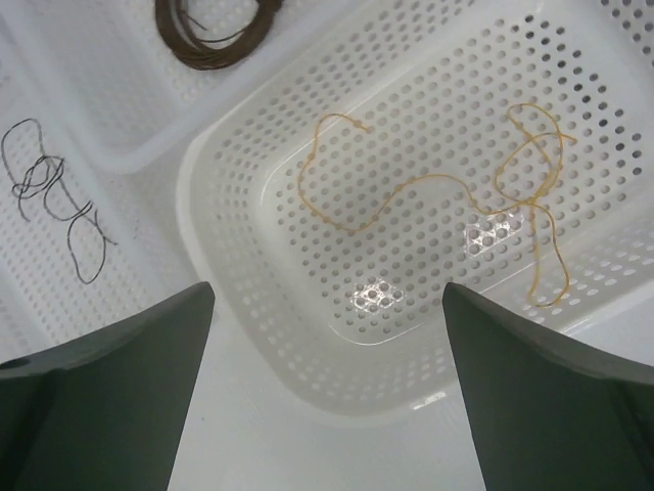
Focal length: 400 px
Sideways bump of the neat dark brown coil at (194, 50) with the gripper: trailing edge is left or right, camera view?

right

As the wrist camera sees it, which direction, left or right, takes the gripper away from contact with the neat dark brown coil at (194, 50)?

right

